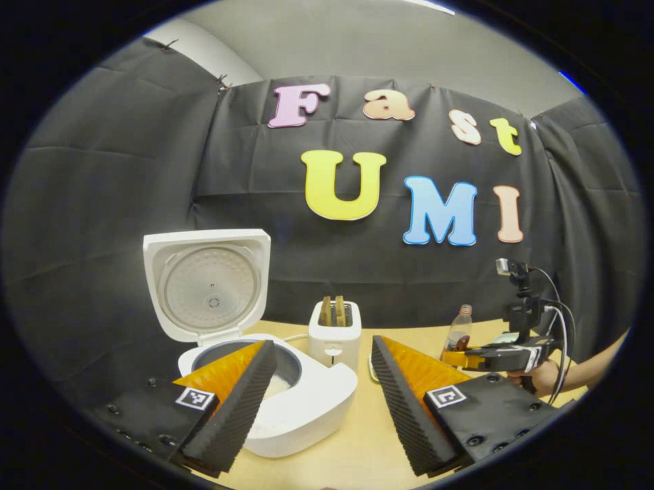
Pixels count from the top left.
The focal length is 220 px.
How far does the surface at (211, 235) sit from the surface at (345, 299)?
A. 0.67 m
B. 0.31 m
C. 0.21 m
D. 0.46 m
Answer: A
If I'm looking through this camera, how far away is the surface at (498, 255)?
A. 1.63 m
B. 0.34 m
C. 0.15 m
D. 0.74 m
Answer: D
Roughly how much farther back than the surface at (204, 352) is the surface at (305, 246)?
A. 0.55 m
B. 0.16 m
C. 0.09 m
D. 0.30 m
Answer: A
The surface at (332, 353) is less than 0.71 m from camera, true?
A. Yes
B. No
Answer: A
